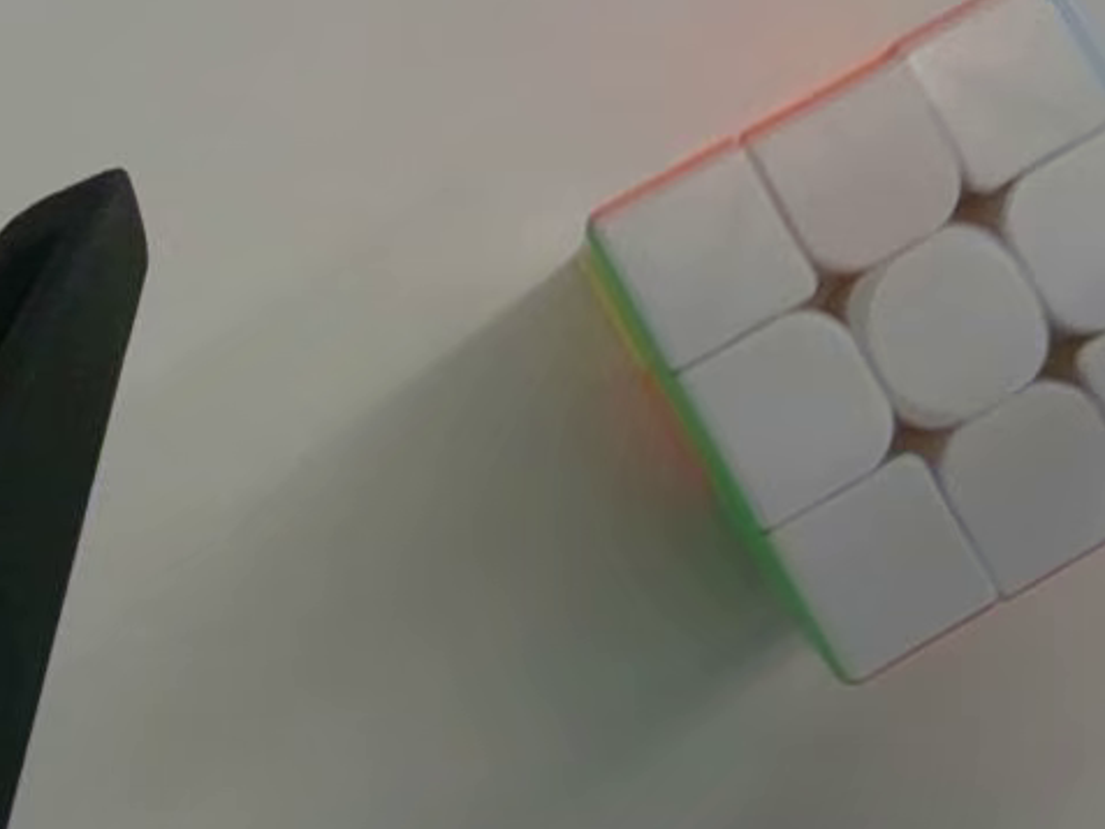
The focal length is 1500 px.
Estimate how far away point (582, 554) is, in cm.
21.0
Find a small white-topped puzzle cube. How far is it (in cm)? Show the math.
Location: (939, 325)
Endpoints: (808, 101), (1069, 563)
Size in pixels = √((1069 - 808)² + (563 - 101)²) = 531 px
True size ≈ 5.5 cm
Depth = focal length × true size / size in pixels = 1500 × 5.5 / 531 = 15.5 cm
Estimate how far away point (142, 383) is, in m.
0.210
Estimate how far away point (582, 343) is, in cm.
21.2
